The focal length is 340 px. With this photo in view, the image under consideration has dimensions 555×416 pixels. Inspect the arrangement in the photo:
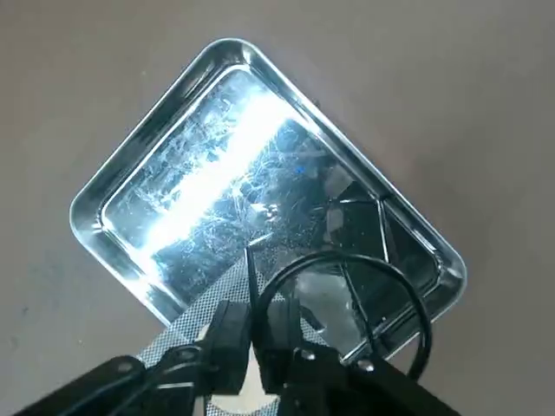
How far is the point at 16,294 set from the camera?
0.302 metres

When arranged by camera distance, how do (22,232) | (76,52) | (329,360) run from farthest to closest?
(22,232) → (76,52) → (329,360)

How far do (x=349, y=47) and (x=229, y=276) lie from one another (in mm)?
202

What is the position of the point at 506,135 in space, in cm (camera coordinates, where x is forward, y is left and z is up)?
(24.9, -16.9, 5.7)

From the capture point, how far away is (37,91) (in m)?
0.274

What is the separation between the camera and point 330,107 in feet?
0.841

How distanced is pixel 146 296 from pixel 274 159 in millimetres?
153

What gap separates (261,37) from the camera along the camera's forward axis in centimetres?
25.4

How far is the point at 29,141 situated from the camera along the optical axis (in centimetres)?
28.0

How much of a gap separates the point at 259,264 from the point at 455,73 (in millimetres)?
210

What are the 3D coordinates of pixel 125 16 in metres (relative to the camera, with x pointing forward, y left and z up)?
(0.260, 0.121, 0.152)

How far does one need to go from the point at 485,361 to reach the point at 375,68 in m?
0.253

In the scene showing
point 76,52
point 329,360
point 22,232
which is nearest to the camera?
point 329,360

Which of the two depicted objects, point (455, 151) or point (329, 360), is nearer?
point (329, 360)

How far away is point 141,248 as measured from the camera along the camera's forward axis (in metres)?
0.285

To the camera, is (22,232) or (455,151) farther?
(22,232)

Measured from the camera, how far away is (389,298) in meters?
0.275

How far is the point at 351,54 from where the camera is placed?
0.250 m

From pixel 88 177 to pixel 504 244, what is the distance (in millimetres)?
342

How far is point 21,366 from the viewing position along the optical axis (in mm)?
312

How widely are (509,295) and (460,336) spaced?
0.051 metres

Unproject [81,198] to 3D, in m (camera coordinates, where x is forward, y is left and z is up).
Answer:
(0.262, 0.156, 0.011)

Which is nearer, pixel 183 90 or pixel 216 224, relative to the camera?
pixel 183 90
